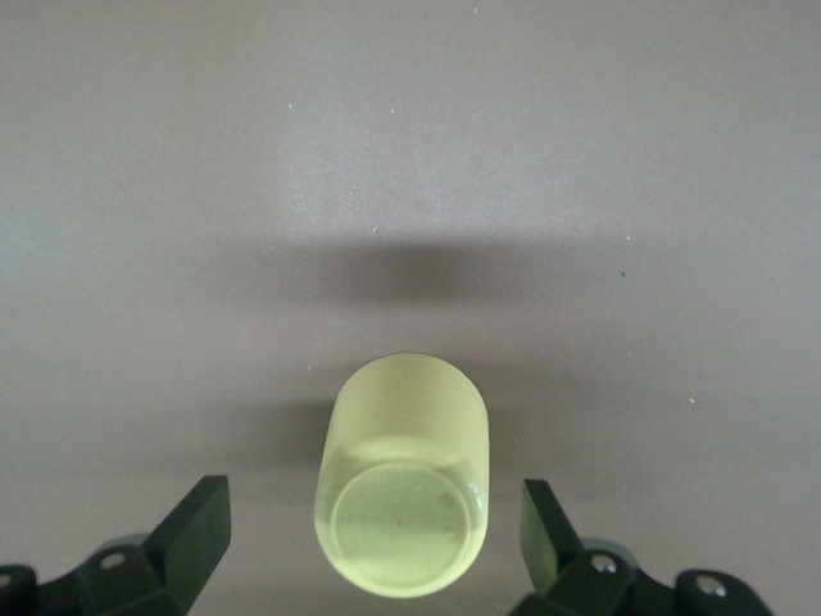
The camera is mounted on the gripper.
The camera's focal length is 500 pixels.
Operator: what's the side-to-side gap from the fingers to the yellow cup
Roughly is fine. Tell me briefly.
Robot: About 7 mm right.
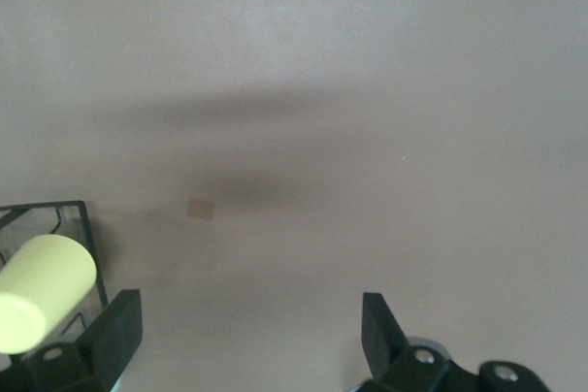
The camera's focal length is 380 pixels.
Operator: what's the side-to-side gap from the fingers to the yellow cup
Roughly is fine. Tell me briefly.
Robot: About 170 mm left.
